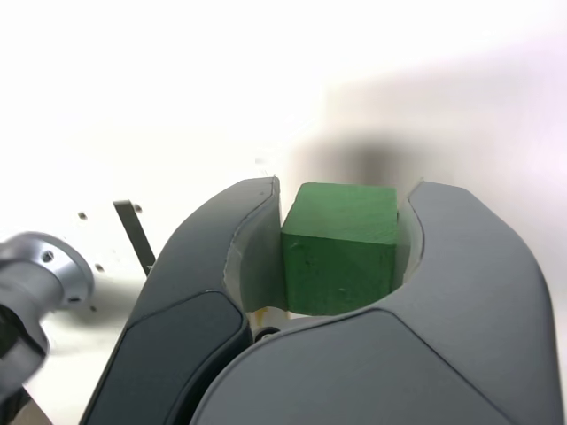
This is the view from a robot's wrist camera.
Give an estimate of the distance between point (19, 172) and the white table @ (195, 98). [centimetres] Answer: Estimated: 20.2 centimetres.
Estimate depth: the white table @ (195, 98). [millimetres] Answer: Around 284 millimetres.
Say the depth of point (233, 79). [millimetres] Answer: Depth: 274 millimetres.
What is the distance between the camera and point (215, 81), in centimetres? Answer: About 27.6 centimetres from the camera.
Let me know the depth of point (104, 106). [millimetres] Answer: That's 297 millimetres.
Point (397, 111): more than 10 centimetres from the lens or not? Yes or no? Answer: yes
